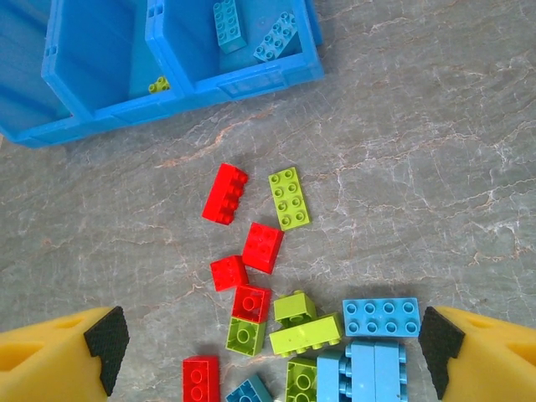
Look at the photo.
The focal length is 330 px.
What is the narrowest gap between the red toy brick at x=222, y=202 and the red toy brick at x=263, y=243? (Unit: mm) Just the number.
29

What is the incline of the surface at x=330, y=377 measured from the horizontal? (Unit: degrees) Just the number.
1

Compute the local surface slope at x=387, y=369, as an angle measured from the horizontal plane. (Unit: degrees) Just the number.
1

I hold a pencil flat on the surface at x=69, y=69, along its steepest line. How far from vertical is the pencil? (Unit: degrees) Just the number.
1

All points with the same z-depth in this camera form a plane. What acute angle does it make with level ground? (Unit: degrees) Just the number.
25

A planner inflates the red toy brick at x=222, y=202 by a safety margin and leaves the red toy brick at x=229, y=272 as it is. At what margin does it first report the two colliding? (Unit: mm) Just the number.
35

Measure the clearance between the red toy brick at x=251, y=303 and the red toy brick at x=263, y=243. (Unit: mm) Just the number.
16

